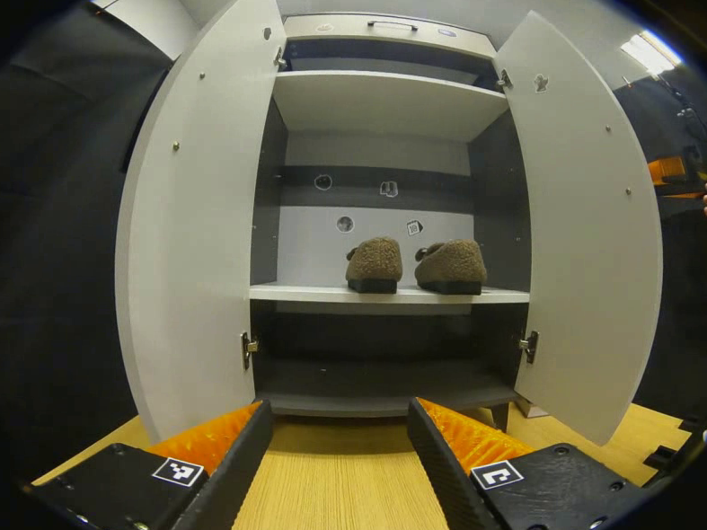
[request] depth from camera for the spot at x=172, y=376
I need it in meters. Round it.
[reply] 0.18
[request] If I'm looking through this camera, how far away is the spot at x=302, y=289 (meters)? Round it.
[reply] 0.43
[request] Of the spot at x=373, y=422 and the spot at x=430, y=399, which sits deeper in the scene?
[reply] spot at x=373, y=422
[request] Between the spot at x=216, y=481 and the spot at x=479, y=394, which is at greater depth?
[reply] spot at x=479, y=394
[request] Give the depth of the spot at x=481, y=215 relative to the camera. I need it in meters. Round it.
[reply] 0.64
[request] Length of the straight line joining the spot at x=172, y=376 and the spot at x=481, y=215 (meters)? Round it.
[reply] 0.69
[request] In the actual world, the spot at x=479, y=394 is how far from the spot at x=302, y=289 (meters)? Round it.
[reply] 0.35
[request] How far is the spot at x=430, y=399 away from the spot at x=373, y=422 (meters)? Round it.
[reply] 0.14
